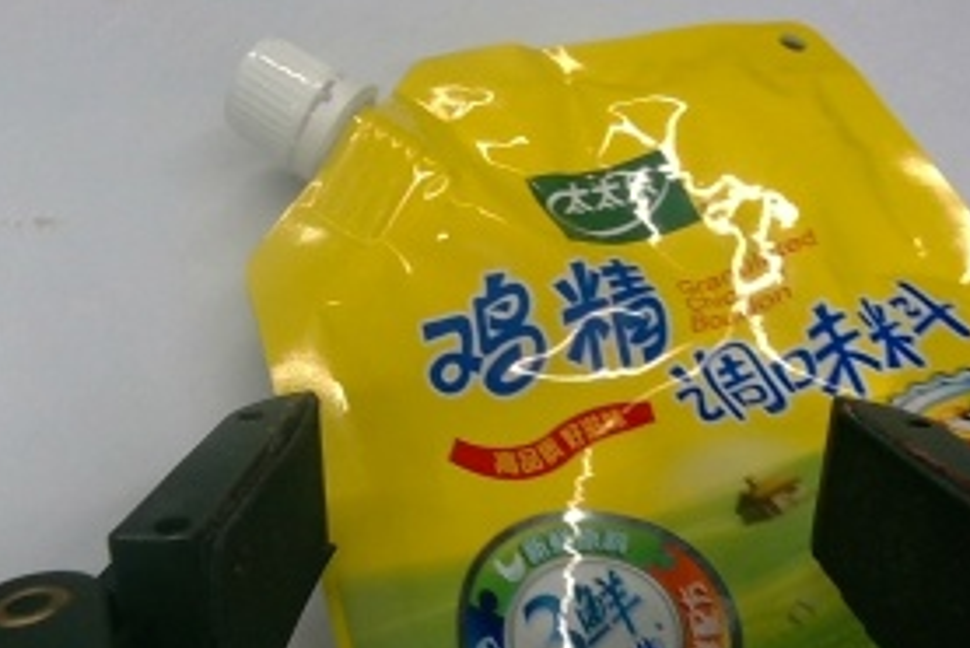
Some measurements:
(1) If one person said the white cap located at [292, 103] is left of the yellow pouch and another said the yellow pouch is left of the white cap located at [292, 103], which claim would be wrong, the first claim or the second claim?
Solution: the second claim
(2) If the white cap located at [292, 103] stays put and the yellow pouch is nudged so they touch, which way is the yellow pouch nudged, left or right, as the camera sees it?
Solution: left
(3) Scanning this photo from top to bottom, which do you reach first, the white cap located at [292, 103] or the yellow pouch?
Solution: the white cap
